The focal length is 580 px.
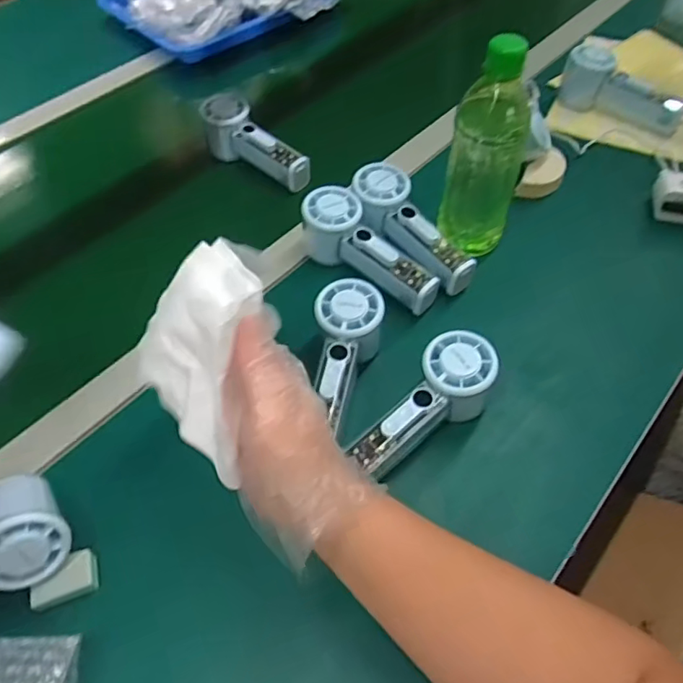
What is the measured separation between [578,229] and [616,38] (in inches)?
12.16

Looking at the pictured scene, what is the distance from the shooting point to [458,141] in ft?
1.653

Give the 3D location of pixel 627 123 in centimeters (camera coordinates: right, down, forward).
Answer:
(34.3, -26.2, 69.0)

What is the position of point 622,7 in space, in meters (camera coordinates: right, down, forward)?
(0.419, -0.497, 0.856)

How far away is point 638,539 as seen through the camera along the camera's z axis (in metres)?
0.795

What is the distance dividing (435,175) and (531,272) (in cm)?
30.4

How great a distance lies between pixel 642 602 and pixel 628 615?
0.127 feet

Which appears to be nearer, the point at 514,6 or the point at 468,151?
the point at 468,151

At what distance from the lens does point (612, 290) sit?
0.772 m

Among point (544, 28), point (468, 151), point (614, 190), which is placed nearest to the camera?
point (468, 151)

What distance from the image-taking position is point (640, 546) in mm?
797

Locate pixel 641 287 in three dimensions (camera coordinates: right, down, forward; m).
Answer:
(0.378, -0.068, 0.720)

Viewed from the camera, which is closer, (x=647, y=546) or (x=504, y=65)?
(x=504, y=65)

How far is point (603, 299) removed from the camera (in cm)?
79.7

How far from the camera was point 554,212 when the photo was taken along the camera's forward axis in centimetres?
81.8

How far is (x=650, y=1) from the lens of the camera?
0.855m

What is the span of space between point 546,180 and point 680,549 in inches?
20.60

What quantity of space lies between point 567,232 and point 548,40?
30.2 cm

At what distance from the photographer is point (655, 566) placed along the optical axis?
79.3cm

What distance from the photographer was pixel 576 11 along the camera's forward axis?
0.896 m

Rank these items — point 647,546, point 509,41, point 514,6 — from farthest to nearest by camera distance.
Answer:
point 514,6 > point 647,546 > point 509,41

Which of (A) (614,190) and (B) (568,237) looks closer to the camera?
(A) (614,190)

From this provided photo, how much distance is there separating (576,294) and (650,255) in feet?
0.546
